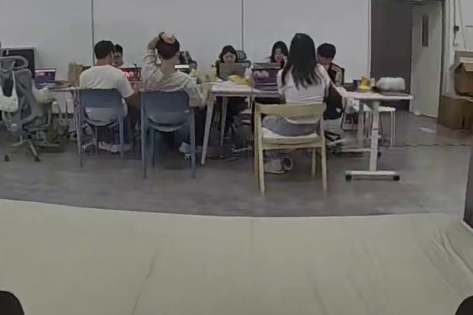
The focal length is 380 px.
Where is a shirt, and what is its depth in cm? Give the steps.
Location: (155, 80)
Endpoints: (142, 68), (201, 87)
Span in the image = √((201 - 142)² + (87 - 68)²) = 62 px
Actual span ≈ 53.2 cm
Depth = focal length · actual span / span in the image = 380 · 53.2 / 62 = 326.1 cm
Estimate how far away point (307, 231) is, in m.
1.249
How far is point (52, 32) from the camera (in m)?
6.092
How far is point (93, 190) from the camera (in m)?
2.963
